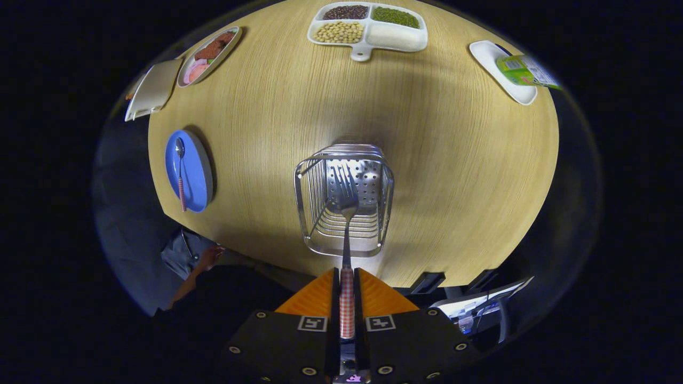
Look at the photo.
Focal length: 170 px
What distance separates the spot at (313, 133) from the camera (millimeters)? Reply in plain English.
Measured from the camera, the spot at (313, 133) is 208 mm away.
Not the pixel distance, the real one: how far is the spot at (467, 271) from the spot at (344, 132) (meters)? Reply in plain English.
The actual distance between the spot at (467, 271) and the spot at (344, 132) is close to 0.404 m.
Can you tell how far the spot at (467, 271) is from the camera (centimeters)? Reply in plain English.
From the lens, the spot at (467, 271) is about 29.0 cm away.
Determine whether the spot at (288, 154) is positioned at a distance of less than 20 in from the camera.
Yep
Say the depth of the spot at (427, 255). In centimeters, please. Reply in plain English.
The spot at (427, 255) has a depth from the camera of 28.0 cm.
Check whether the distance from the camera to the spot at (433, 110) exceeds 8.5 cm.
Yep
